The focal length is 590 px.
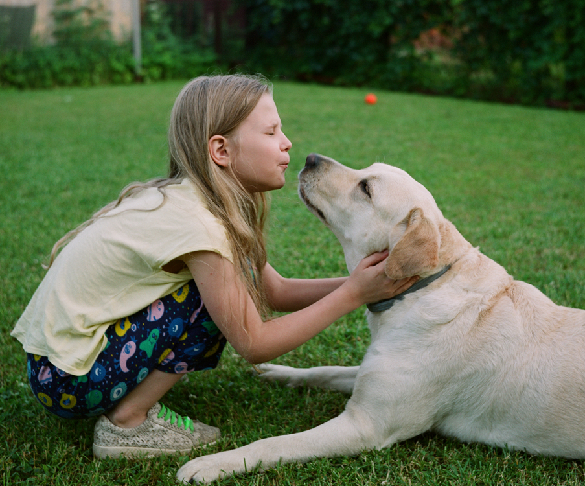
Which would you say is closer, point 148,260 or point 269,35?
point 148,260

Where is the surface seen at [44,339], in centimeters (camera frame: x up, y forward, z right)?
(-39, 234, -99)

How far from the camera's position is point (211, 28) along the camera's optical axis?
17484 millimetres

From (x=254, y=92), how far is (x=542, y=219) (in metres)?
3.51

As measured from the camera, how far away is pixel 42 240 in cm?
460

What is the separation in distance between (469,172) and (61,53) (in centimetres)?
1175

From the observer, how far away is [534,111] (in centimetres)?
1127

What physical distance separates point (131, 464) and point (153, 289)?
71 cm

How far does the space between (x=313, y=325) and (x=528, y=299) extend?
90 centimetres

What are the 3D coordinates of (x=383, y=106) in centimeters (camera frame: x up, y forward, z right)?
(270, 1162, 181)

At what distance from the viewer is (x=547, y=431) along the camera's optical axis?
224 centimetres

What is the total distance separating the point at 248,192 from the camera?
265cm

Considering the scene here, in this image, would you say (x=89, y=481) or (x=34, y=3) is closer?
(x=89, y=481)

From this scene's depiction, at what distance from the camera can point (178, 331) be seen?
93.3 inches

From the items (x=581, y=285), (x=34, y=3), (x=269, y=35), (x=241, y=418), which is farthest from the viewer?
(x=269, y=35)

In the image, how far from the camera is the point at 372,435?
2.29 meters

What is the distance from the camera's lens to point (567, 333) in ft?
7.61

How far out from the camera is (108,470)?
7.52 ft

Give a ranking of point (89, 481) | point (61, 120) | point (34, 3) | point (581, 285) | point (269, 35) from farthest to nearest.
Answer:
point (269, 35) → point (34, 3) → point (61, 120) → point (581, 285) → point (89, 481)

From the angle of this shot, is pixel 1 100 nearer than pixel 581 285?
No

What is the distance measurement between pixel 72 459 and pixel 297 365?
4.00ft

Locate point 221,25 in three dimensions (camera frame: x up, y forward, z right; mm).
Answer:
(6470, 17438, -2121)

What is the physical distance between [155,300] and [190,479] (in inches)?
27.3
